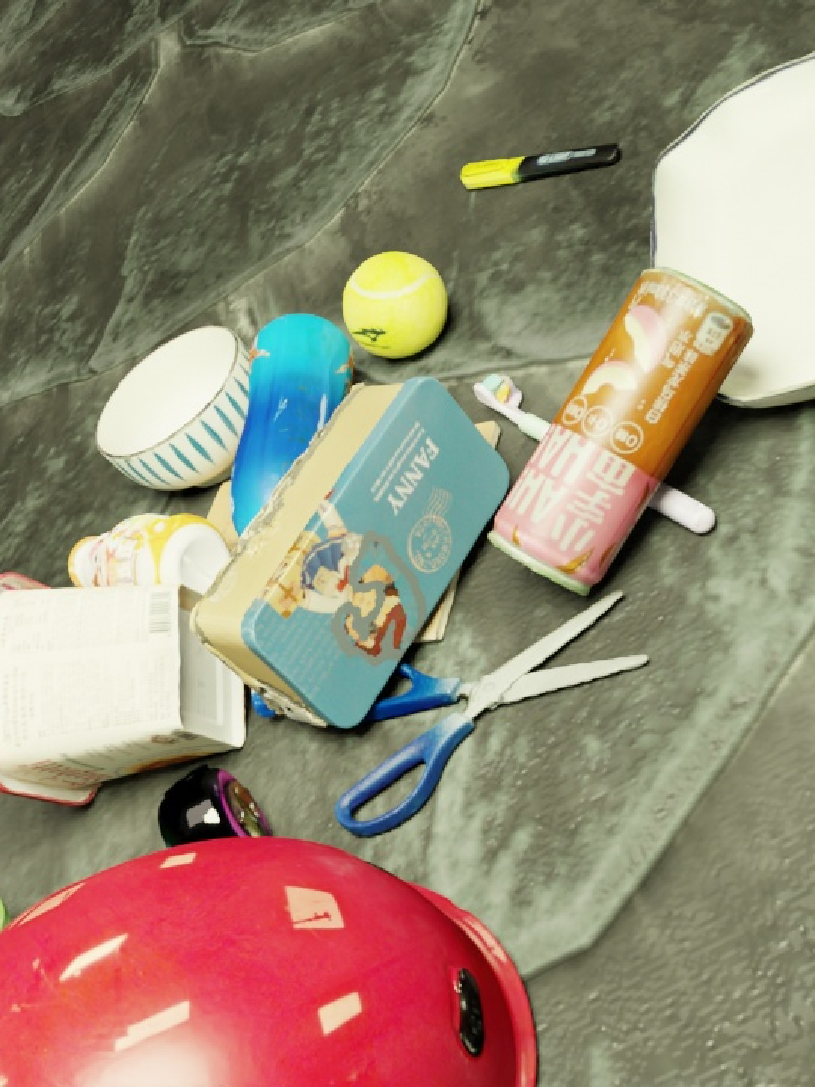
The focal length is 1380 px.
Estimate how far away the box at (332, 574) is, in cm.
69.3
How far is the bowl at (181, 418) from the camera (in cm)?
90.8
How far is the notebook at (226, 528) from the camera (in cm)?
79.3
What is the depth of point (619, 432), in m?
0.611
